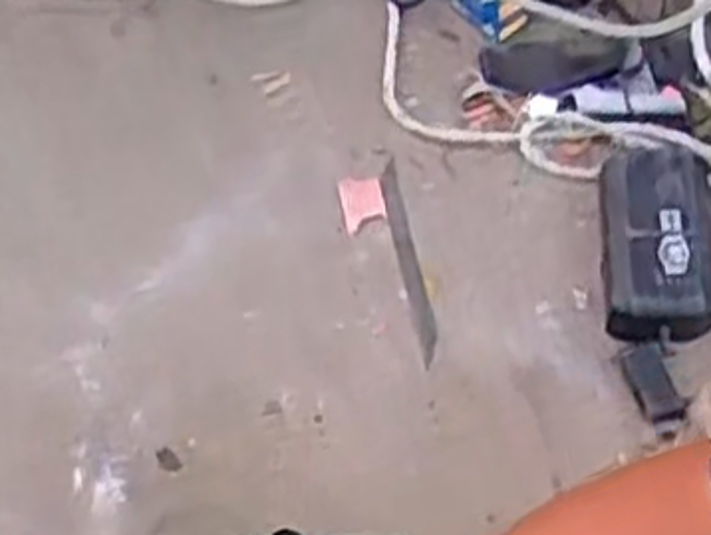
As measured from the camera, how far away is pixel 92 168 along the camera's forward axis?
1263 mm

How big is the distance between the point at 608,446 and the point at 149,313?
1.442ft

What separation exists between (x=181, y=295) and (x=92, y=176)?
0.511ft

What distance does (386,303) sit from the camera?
3.953ft

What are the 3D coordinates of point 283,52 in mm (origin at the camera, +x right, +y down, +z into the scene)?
(-75, -220, 1344)

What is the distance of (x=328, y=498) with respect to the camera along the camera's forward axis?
113.1 centimetres

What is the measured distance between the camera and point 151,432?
1.15 meters

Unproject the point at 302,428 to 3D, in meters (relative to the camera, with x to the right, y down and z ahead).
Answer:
(-0.048, 0.145, 1.152)

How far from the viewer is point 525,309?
1209 millimetres

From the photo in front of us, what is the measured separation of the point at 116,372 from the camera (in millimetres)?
1175

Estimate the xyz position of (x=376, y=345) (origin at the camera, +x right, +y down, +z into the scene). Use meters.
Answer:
(0.019, 0.072, 1.189)

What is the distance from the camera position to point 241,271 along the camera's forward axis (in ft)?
3.99

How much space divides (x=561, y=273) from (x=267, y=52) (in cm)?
38.2

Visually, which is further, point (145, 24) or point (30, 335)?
point (145, 24)

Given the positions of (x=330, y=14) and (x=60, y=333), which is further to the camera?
(x=330, y=14)

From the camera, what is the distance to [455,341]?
1.19 metres

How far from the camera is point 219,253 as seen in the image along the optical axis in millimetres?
1229

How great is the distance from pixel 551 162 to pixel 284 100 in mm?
274

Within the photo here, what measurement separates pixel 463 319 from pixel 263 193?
0.23 metres

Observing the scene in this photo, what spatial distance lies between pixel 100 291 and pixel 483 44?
464 millimetres
